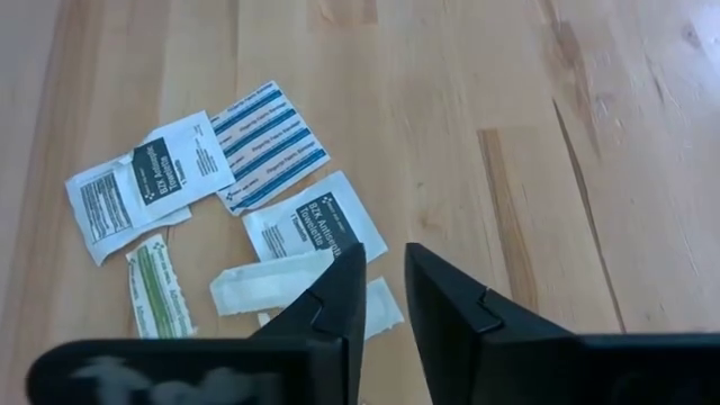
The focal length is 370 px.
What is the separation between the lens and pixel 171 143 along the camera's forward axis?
0.20m

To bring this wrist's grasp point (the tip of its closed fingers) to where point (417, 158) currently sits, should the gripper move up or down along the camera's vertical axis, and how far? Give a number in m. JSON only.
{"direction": "up", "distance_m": 0.041}

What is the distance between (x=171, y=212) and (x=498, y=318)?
0.571 ft

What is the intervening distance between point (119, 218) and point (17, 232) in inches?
2.27

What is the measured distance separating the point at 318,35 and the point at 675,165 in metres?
0.20

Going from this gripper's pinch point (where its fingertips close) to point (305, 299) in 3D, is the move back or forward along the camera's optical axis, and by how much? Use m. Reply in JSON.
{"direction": "back", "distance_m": 0.039}

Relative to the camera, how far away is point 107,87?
21.9 centimetres

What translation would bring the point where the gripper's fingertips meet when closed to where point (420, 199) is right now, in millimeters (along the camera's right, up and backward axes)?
(20, 19, -74)

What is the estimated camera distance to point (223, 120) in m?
0.21

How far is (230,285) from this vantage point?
0.568ft

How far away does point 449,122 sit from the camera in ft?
0.64

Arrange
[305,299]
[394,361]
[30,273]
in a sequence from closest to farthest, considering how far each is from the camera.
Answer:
[305,299]
[394,361]
[30,273]

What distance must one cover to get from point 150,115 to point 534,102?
0.21 meters

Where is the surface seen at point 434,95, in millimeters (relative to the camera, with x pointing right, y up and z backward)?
(42, 58, -201)

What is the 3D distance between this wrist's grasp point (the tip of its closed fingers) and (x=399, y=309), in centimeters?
6.7

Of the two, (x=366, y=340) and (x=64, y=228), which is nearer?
(x=366, y=340)

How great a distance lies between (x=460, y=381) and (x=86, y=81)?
26.4 cm

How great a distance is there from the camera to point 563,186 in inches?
7.09

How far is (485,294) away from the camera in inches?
2.88

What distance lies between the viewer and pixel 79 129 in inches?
8.30

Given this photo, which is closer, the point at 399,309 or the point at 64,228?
the point at 399,309

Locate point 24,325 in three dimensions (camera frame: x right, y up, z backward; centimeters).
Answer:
(-16.3, -6.1, -17.7)

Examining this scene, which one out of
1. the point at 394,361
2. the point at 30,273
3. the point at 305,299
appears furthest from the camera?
the point at 30,273

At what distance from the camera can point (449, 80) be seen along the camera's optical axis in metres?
0.20

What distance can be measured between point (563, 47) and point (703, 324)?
0.15 m

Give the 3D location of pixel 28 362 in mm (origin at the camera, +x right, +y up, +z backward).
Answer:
(-155, -76, -171)
